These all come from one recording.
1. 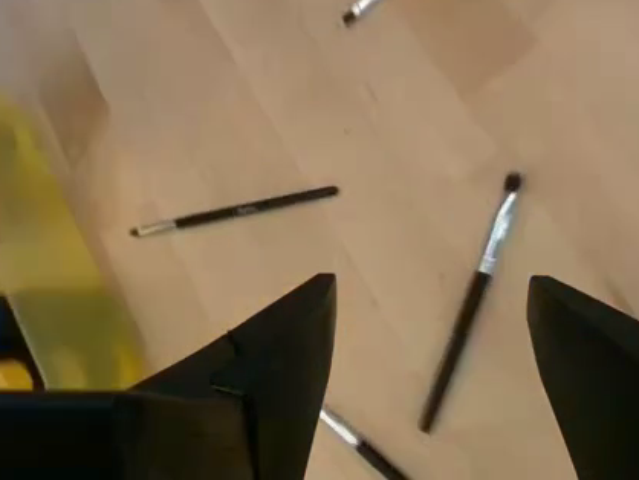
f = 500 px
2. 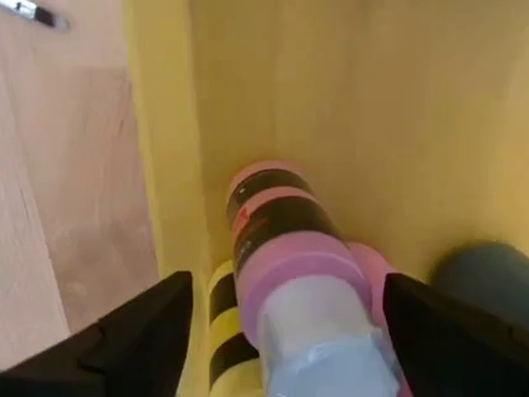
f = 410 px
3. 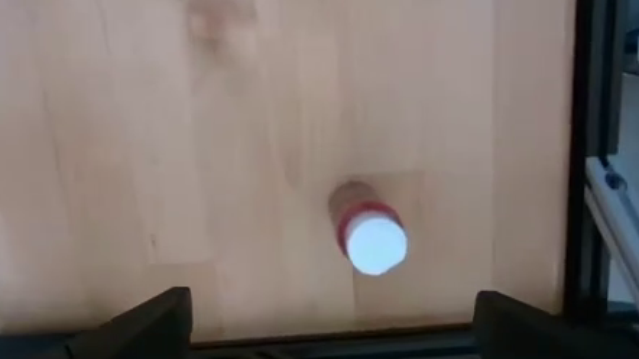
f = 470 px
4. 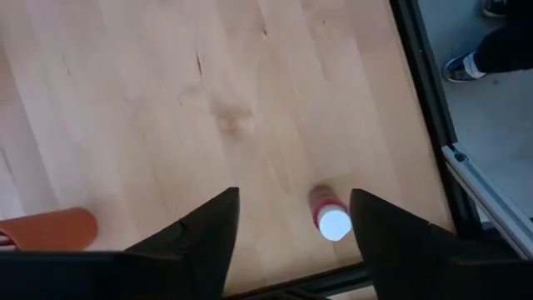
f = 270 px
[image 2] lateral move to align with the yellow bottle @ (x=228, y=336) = Left 2 cm
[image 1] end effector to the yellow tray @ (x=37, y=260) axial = 15 cm
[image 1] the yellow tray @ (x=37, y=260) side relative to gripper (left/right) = Left
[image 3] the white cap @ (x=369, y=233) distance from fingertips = 11 cm
